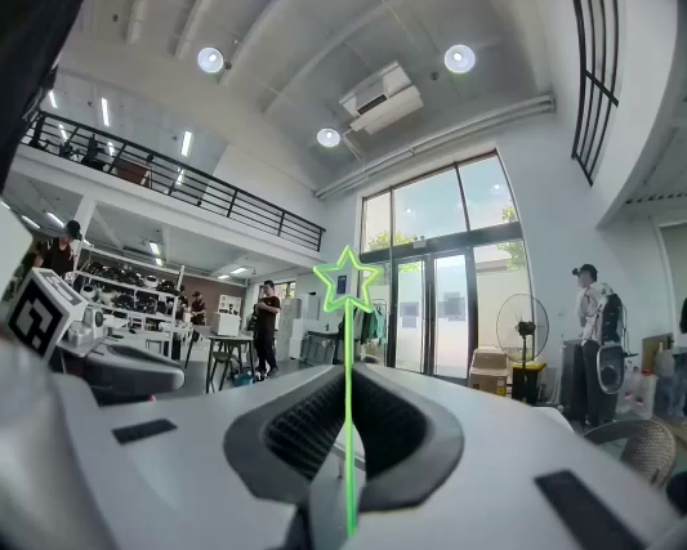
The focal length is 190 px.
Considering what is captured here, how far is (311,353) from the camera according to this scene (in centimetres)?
440.9

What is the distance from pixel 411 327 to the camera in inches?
149.91

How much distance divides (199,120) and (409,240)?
6178 millimetres

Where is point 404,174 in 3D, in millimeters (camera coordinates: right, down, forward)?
(1519, -2527, 4418)

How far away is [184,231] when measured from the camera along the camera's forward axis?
3350 millimetres

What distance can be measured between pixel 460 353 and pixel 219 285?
889.3cm

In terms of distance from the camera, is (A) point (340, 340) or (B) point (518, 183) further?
(A) point (340, 340)

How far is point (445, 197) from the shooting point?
3854 millimetres

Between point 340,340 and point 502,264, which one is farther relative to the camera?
point 340,340

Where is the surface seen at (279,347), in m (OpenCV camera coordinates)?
(-1.912, 2.150, 5.461)

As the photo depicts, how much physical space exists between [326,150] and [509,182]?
4958 millimetres

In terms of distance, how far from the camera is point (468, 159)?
354.9 centimetres

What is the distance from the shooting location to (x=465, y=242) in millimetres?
3344

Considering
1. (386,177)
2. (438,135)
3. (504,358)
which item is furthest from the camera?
(386,177)

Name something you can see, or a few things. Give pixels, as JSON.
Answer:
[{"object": "green star stick", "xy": [347, 366]}]

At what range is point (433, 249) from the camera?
377.1 centimetres

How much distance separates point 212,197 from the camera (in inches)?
151.67

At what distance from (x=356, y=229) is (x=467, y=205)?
2755 mm
